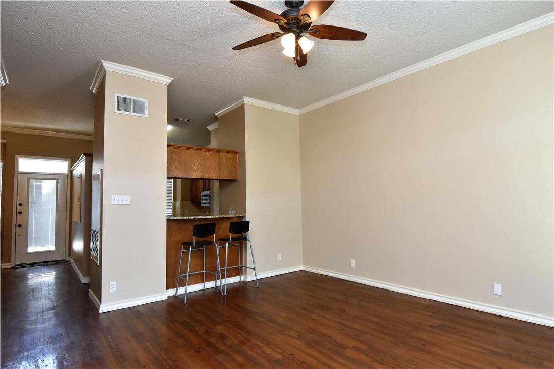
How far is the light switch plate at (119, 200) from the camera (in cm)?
353.8
